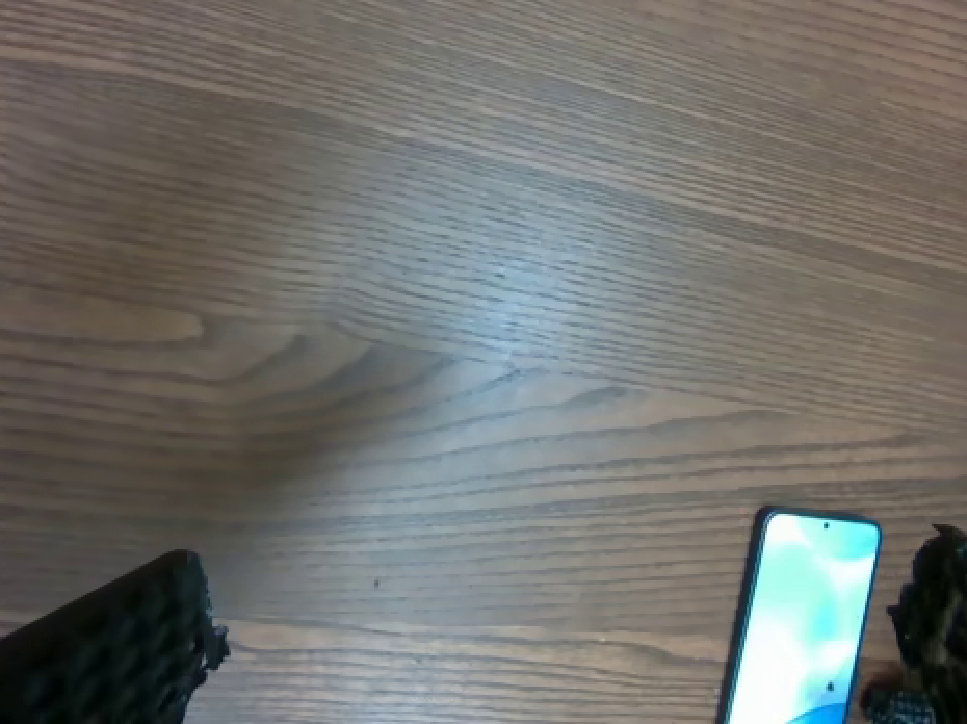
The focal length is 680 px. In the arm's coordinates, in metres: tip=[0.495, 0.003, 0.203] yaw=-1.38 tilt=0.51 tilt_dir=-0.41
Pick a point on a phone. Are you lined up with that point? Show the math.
Phone: at (814, 556)
Where the gripper would land: (392, 408)
Error right in the image: about 0.214 m
Error up in the image: about -0.083 m
Image right, in the arm's axes = (cos(yaw), sin(yaw)) = (cos(-1.38), sin(-1.38)) = (0.190, -0.982)
Image up, in the arm's axes = (-sin(yaw), cos(yaw)) = (0.982, 0.190)
Move = error right * image right + error up * image up = 0.214 * (0.190, -0.982) + (-0.083) * (0.982, 0.190) = (-0.041, -0.226) m
New position = tip + move = (0.495, 0.003) + (-0.041, -0.226) = (0.454, -0.223) m
Length of the move = sqrt((-0.041)^2 + (-0.226)^2) = 0.230 m
Lined up (within 0.02 m)? 0.230 >= 0.02, so no
